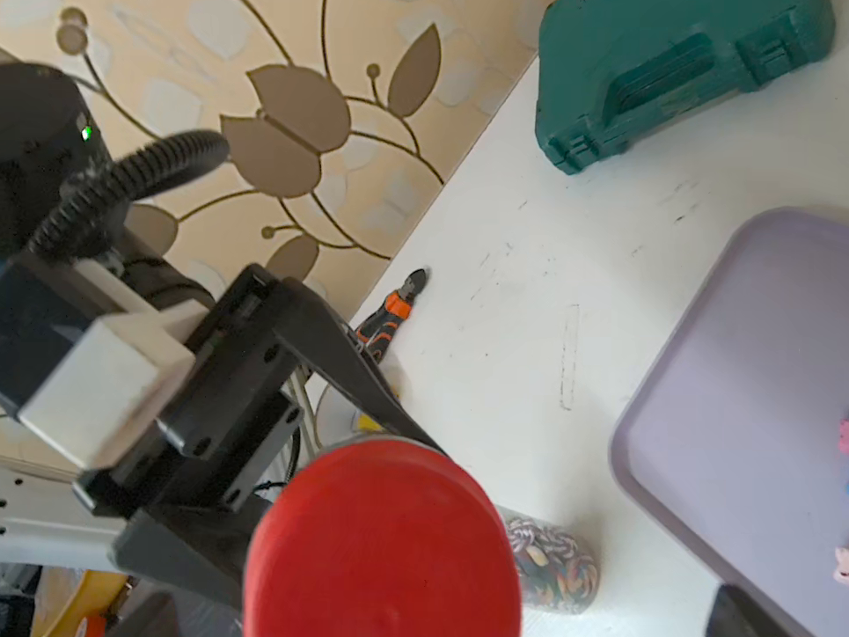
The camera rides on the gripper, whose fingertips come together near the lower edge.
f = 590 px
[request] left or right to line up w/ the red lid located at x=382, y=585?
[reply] left
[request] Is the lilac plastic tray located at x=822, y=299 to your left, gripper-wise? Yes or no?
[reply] no
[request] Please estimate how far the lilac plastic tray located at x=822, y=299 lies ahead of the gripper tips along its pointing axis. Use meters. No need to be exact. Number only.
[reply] 0.27
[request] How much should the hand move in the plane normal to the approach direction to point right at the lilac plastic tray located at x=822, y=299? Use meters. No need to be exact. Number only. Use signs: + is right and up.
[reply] 0.25, -0.08
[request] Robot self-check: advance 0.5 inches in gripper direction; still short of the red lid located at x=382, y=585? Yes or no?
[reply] yes
